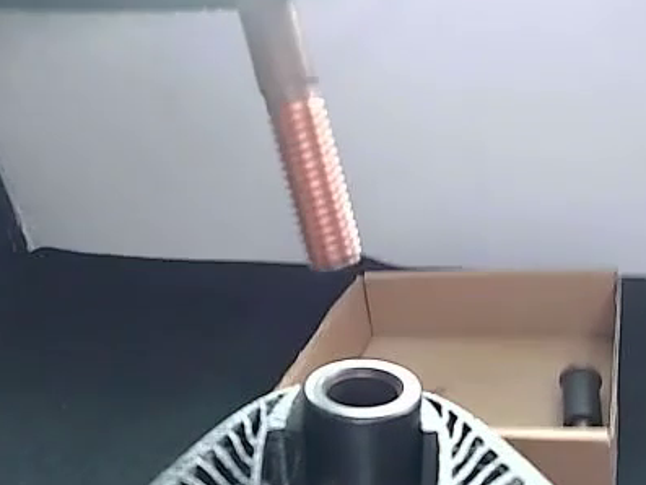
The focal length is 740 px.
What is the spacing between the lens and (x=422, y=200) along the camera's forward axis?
532mm

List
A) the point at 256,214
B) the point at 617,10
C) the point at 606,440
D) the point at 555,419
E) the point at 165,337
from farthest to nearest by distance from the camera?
1. the point at 256,214
2. the point at 165,337
3. the point at 617,10
4. the point at 555,419
5. the point at 606,440

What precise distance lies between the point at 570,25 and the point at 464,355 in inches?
8.06

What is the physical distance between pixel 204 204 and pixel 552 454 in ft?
1.36

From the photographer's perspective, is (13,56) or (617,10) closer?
(617,10)

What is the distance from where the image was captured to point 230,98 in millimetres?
578

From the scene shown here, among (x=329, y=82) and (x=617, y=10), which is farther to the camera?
(x=329, y=82)

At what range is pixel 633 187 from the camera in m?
0.46

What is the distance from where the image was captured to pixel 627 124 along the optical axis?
1.452ft

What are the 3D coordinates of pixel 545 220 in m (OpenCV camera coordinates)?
(0.150, -0.015, 0.491)

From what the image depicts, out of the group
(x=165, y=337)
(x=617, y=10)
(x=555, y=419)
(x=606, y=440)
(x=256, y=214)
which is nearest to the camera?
(x=606, y=440)

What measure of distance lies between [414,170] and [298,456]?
41.9 centimetres

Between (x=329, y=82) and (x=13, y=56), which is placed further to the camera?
(x=13, y=56)

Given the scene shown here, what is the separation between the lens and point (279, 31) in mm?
120

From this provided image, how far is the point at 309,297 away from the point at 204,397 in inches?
5.00

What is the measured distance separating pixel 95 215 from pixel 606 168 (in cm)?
46.1

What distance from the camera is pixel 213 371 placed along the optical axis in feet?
1.53

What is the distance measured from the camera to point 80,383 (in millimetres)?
489

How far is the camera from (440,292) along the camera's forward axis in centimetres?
43.8

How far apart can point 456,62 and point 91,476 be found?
1.075 ft

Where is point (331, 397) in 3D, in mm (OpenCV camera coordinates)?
(1, 27, 127)

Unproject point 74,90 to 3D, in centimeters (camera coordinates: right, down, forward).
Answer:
(-20.9, -12.8, 65.4)

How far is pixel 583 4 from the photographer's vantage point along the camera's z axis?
0.43 meters
